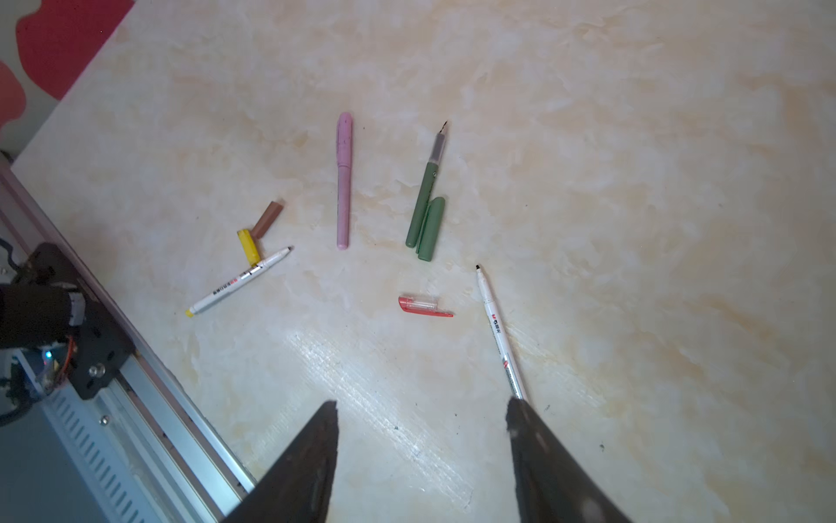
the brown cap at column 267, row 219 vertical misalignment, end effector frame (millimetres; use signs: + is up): -27
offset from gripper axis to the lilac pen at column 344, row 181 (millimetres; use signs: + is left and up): [+76, +10]
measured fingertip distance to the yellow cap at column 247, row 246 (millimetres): 285
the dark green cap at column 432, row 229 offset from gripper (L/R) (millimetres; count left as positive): -13
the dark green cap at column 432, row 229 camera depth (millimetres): 272
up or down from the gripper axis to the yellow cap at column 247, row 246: down
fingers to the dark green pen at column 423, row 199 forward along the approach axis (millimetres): 209
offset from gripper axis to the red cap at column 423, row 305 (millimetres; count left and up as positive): [-3, -77]
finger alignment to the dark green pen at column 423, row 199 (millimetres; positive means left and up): [-4, +0]
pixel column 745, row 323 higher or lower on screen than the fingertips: higher
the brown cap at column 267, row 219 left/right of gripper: left
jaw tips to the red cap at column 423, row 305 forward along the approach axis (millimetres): 156
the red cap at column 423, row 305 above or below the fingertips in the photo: above
